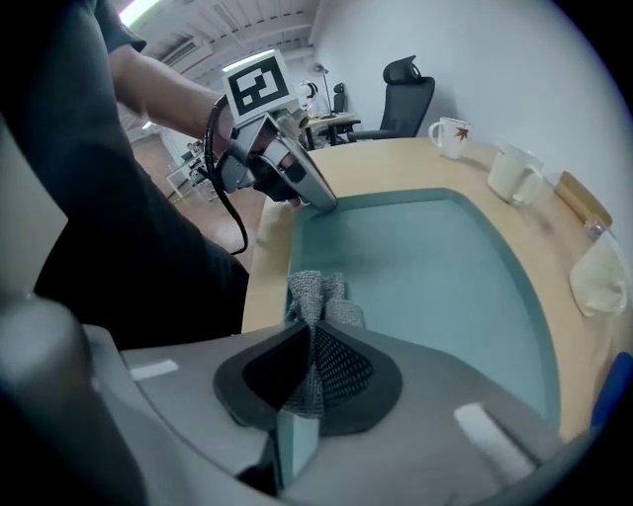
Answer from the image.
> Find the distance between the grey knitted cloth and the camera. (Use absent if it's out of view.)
It's about 0.121 m away.
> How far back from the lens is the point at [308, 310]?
The depth is 0.113 m.
